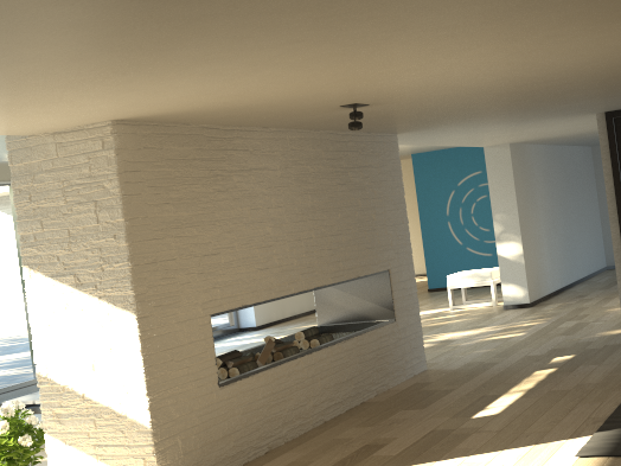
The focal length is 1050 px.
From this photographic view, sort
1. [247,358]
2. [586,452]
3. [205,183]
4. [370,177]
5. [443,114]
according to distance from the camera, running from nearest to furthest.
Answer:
[586,452], [205,183], [247,358], [443,114], [370,177]

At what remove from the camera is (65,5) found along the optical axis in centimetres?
275

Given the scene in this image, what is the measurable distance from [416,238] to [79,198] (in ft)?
51.1

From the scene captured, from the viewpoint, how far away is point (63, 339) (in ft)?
18.1

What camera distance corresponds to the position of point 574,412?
20.3 feet

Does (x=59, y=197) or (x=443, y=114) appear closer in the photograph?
(x=59, y=197)

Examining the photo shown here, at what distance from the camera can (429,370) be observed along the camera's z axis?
8.55 meters

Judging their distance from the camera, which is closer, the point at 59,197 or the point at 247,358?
the point at 59,197

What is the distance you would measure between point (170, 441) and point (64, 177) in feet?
4.78

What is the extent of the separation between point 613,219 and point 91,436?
17.6 feet

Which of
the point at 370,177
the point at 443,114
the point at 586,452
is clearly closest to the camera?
the point at 586,452

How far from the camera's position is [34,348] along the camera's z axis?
5622mm

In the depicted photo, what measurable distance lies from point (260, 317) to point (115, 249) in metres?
8.83

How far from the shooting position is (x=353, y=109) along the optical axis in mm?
6019

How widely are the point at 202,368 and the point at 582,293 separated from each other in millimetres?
8382

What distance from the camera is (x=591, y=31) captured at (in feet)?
14.1

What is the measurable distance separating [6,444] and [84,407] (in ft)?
1.81

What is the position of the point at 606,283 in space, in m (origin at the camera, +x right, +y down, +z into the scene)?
(3.98, 0.69, 13.95)

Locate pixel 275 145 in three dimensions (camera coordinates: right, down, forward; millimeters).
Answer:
(-222, -563, 6758)

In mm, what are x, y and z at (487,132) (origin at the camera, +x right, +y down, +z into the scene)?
(1664, -946, 9783)

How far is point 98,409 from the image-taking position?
5.46 metres

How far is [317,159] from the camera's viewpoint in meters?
7.26

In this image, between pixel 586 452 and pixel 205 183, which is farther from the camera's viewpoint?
pixel 205 183
